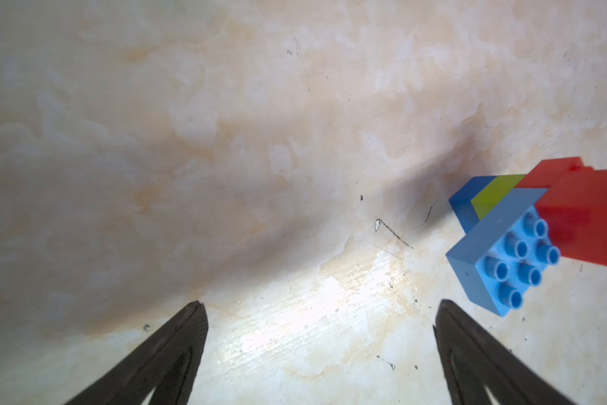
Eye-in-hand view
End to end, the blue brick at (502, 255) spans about 5 cm.
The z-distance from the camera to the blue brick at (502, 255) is 12 cm.
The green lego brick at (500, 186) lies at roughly 16 cm from the camera.
